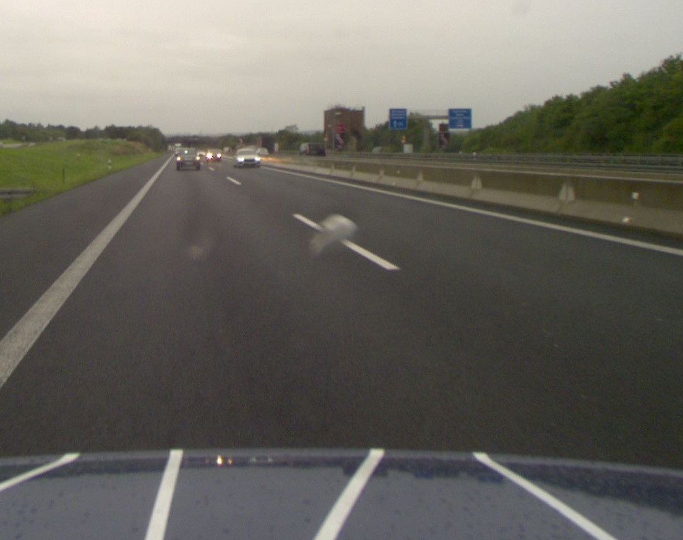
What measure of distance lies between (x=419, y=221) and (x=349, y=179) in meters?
13.6

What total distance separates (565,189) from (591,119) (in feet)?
265

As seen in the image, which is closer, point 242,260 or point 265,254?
point 242,260

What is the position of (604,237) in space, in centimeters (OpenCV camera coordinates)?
(397, -66, 1121)

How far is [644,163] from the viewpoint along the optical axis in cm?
3820

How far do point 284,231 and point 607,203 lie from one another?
563cm

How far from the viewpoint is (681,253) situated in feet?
20.6

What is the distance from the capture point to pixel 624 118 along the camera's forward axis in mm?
83955

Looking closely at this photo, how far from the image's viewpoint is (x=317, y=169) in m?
32.8

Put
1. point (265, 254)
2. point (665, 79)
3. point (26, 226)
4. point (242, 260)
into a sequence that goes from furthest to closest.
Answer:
point (665, 79), point (26, 226), point (265, 254), point (242, 260)

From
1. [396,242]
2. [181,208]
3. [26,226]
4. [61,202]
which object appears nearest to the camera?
[396,242]

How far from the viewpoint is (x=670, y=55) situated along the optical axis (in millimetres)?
81611

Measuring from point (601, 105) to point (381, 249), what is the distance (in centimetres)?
8474

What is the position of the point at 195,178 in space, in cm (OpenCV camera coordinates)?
(-776, -464, 3011)

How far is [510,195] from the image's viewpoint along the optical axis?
15.0 m

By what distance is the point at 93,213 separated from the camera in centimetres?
1453

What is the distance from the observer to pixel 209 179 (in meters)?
28.8

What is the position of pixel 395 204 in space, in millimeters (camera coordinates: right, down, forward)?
(1202, -1794, 16707)

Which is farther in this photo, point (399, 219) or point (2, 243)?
point (399, 219)

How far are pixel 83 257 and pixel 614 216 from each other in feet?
29.6

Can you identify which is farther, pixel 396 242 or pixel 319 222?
pixel 319 222

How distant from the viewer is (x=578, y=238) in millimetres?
11285

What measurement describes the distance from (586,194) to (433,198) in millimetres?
5792
